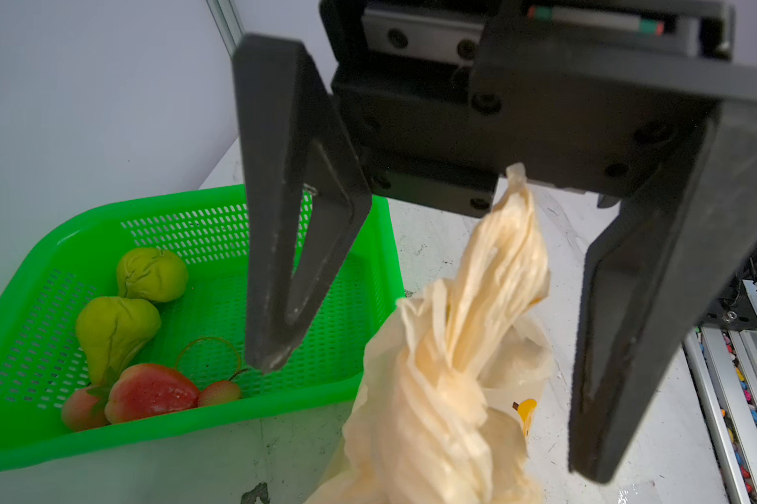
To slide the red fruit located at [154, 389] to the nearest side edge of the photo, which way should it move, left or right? left
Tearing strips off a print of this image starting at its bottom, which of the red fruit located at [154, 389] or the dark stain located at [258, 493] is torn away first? the dark stain
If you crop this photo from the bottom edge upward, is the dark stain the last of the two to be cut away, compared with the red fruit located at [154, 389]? no
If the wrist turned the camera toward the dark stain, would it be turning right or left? left
